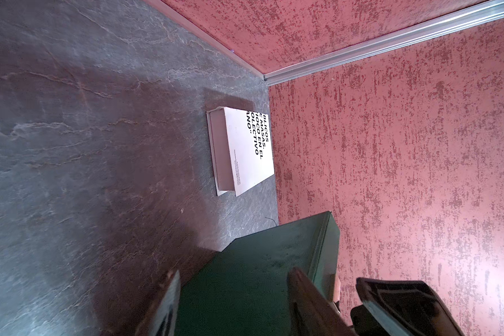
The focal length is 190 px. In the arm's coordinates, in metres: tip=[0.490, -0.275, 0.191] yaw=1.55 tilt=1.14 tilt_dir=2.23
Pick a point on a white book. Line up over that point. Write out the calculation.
White book: pixel (239, 132)
Going straight down, the gripper lands at: (77, 239)
Gap right in the image ≈ 0.239 m
Gap up in the image ≈ 0.157 m
Image right, in the arm's axes = (cos(yaw), sin(yaw)) = (cos(1.55), sin(1.55)) = (0.021, 1.000)
Image up, in the arm's axes = (-sin(yaw), cos(yaw)) = (-1.000, 0.021)
Move = gap right · image right + gap up · image up = 0.239 · (0.021, 1.000) + 0.157 · (-1.000, 0.021) = (-0.152, 0.242) m
Goal = tip + move = (0.490, -0.275) + (-0.152, 0.242) = (0.338, -0.033) m
Distance to move = √((-0.152)² + 0.242²) = 0.286 m
Already lined up (within 0.02 m)? 0.286 ≥ 0.02, so no
